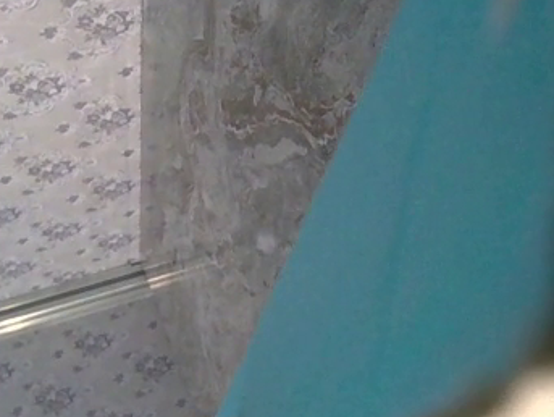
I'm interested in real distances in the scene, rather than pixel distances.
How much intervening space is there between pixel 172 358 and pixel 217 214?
411mm

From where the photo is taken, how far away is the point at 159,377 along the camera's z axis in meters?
0.814

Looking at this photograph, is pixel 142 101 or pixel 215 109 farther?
pixel 142 101

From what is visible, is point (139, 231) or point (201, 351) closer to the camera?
point (201, 351)

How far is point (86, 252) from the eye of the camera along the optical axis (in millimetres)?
796

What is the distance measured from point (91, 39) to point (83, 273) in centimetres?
39.3

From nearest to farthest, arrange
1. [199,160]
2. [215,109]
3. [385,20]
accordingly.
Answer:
[385,20] < [215,109] < [199,160]

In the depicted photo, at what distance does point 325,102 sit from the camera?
28.8 centimetres

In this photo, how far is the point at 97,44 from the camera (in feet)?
1.791

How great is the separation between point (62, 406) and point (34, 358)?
7.6 cm

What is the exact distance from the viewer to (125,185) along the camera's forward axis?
72.0 centimetres

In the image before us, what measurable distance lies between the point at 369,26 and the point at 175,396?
663mm

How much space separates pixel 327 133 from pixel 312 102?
17mm

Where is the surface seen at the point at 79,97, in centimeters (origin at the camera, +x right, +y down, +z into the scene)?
(-18.6, -10.4, 58.5)

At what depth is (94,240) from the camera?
78.2 cm

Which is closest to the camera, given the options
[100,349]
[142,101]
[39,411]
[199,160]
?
[199,160]

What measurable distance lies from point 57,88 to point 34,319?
1.258ft

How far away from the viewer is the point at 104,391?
0.790 meters

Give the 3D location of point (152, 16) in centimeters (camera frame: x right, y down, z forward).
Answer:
(-10.1, -15.5, 50.7)

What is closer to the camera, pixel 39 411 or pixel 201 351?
pixel 201 351

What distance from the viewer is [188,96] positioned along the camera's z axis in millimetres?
474

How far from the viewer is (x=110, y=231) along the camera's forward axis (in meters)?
0.783

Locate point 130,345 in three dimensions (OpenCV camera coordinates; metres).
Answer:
(-0.197, 0.183, 0.832)
